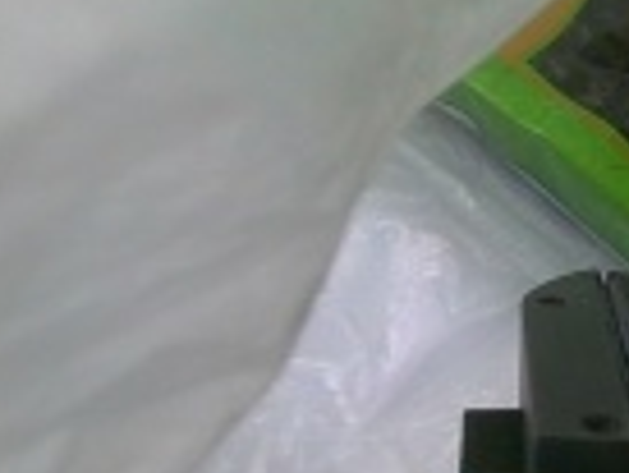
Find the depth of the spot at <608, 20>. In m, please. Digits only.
0.164

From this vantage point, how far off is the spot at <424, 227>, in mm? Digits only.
159

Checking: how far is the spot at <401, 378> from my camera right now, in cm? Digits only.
14.6

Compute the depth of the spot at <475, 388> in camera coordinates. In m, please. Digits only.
0.148

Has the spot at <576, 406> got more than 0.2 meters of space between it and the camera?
No.

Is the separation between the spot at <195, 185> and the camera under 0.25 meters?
Yes.

